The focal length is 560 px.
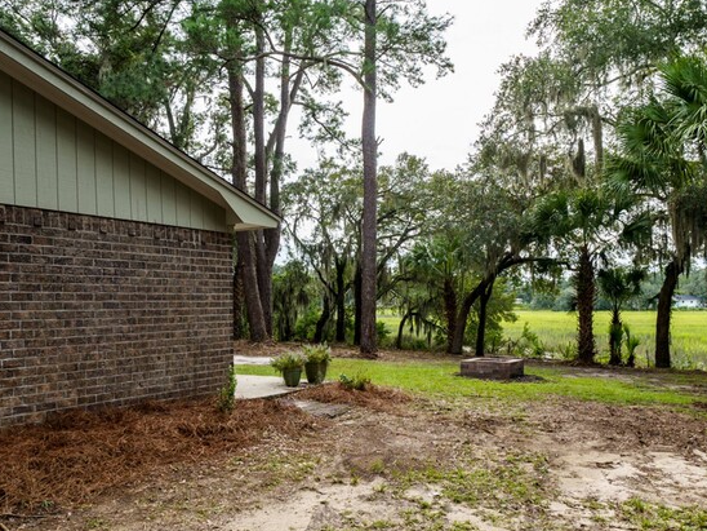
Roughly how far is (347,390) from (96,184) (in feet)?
14.1

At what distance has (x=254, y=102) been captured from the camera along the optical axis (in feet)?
58.2

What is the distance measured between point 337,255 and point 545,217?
334 inches

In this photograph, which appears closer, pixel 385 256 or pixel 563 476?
pixel 563 476

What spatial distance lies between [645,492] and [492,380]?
21.5 ft

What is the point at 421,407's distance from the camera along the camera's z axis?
7.58 metres

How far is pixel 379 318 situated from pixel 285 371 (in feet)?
70.8

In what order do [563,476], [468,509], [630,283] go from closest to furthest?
[468,509] < [563,476] < [630,283]

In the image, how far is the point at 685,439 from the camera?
233 inches

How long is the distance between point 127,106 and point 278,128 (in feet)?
24.5

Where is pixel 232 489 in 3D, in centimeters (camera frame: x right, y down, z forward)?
(-93, 173, 437)

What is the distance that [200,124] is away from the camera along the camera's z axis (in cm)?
2083

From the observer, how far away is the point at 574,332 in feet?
81.1

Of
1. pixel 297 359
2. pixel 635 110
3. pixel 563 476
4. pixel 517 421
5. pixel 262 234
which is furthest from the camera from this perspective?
pixel 262 234

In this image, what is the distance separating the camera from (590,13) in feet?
42.8

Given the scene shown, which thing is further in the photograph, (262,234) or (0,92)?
(262,234)

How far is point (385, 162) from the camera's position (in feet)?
68.5

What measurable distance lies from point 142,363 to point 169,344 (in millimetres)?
384

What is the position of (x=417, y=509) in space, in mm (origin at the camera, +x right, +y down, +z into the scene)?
(456, 1734, 3961)

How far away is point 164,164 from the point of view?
6332 mm

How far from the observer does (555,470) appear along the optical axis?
4.90 meters

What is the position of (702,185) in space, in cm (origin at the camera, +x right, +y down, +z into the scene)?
(834, -191, 1298)

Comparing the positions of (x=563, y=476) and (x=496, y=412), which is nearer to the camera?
(x=563, y=476)
